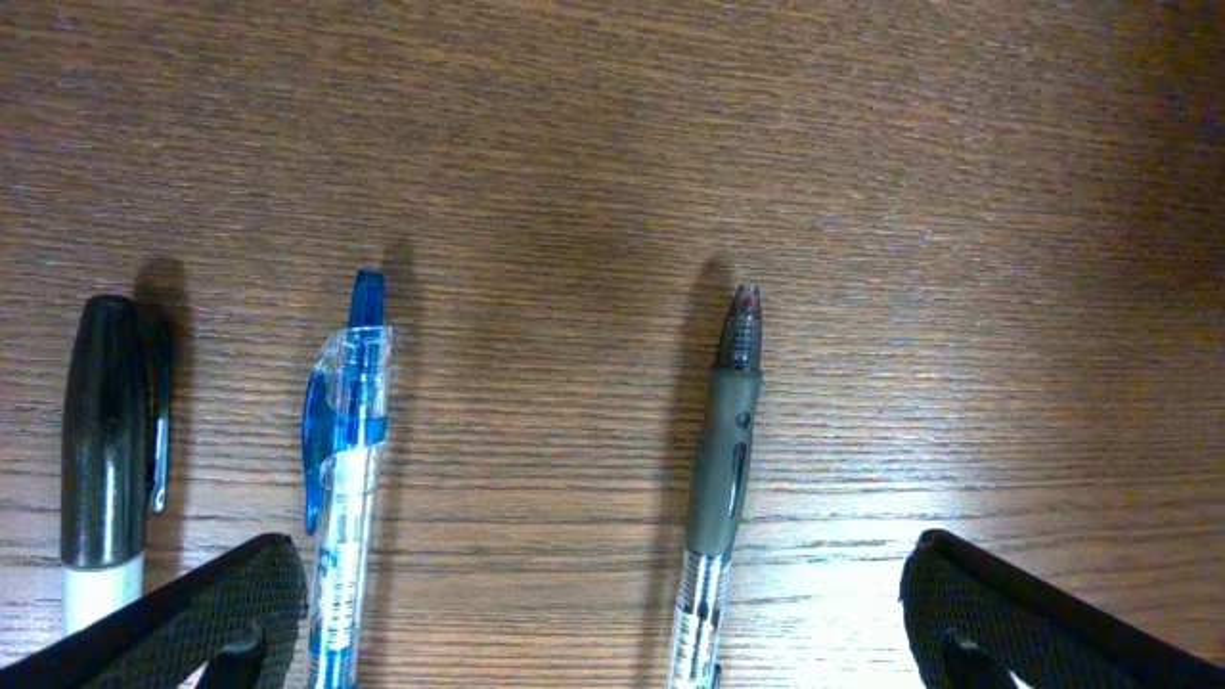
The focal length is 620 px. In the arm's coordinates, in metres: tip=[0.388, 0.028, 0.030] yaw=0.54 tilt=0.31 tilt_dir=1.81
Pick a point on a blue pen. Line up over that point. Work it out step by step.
Blue pen: pixel (351, 376)
Going straight down, the gripper lands at: (592, 472)
Offset right in the image ≈ -0.046 m
Offset up in the image ≈ 0.024 m
Image right, in the arm's axes = (cos(yaw), sin(yaw)) = (cos(0.54), sin(0.54)) = (0.858, 0.514)
Image up, in the arm's axes = (-sin(yaw), cos(yaw)) = (-0.514, 0.858)
Move = offset right · image right + offset up · image up = -0.046 · (0.858, 0.514) + 0.024 · (-0.514, 0.858) = (-0.052, -0.003) m
Target = tip + move = (0.388, 0.028) + (-0.052, -0.003) = (0.336, 0.025) m
Distance to move = √((-0.052)² + (-0.003)²) = 0.052 m
Lined up before the move (within 0.02 m)? 0.052 ≥ 0.02, so no
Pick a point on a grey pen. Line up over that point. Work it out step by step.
Grey pen: pixel (724, 443)
Going straight down, the gripper lands at: (592, 472)
Offset right in the image ≈ 0.025 m
Offset up in the image ≈ 0.009 m
Image right, in the arm's axes = (cos(yaw), sin(yaw)) = (cos(0.54), sin(0.54)) = (0.858, 0.514)
Image up, in the arm's axes = (-sin(yaw), cos(yaw)) = (-0.514, 0.858)
Move = offset right · image right + offset up · image up = 0.025 · (0.858, 0.514) + 0.009 · (-0.514, 0.858) = (0.017, 0.021) m
Target = tip + move = (0.388, 0.028) + (0.017, 0.021) = (0.405, 0.049) m
Distance to move = √(0.017² + 0.021²) = 0.027 m
Lined up before the move (within 0.02 m)? 0.027 ≥ 0.02, so no
